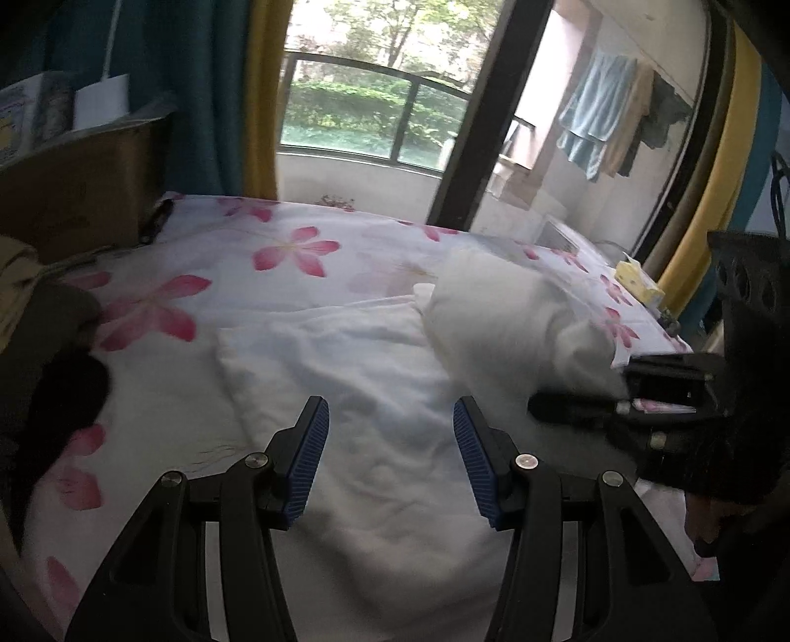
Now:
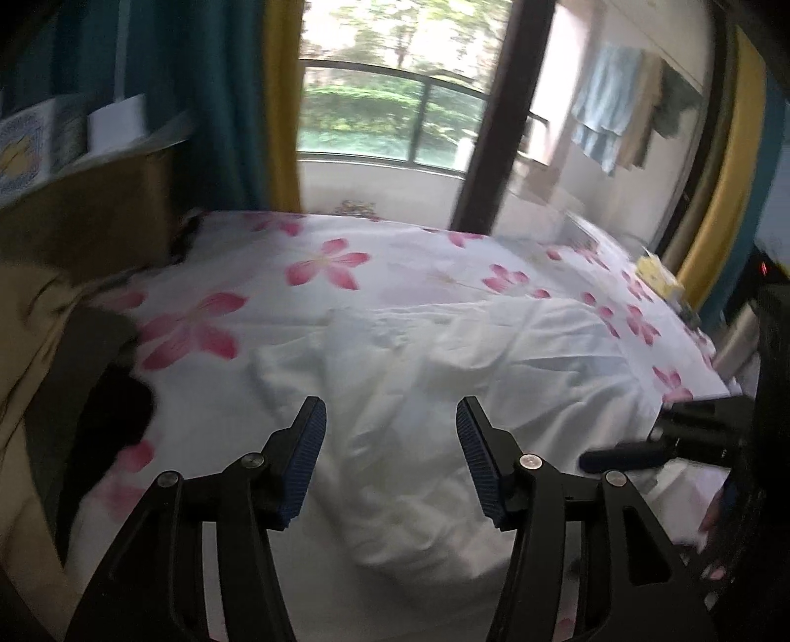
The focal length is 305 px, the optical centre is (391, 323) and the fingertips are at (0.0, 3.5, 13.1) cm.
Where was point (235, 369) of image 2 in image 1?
[193, 352]
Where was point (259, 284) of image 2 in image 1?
[225, 268]
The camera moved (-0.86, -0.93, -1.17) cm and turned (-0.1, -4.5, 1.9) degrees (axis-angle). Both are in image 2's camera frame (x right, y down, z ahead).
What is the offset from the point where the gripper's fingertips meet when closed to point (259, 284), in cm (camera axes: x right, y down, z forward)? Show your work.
Same point in image 1: (225, 268)
Lens distortion: too large to triangulate
Estimated depth ≈ 27.7 cm
Right of the camera ≈ -12.9 cm
Down from the camera ≈ -3.8 cm
Offset = (right, down, depth) - fingertips = (-12.9, -3.8, 27.7) - (0.0, 3.5, 13.1) = (-12.9, -7.3, 14.6) cm
Between the fingers? no
